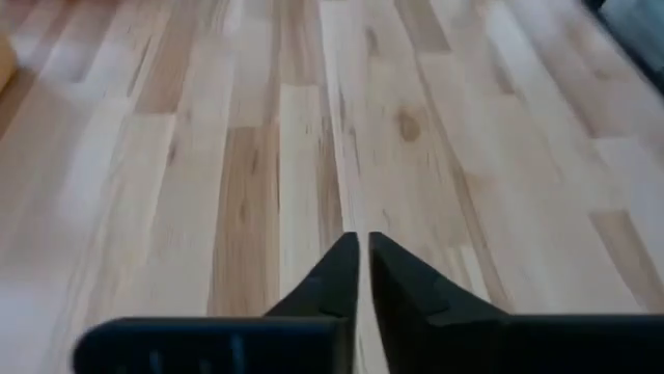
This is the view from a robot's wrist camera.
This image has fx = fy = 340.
Input: Could you estimate how far the surface at 177,222 is from the camera?
A. 234 millimeters B. 156 millimeters
Output: A. 234 millimeters
Input: So which is further, the surface at 466,79 or the surface at 541,20?
A. the surface at 466,79 B. the surface at 541,20
Output: B. the surface at 541,20
Input: Quick one: depth of the surface at 217,181?
A. 154 millimeters B. 253 millimeters
Output: B. 253 millimeters
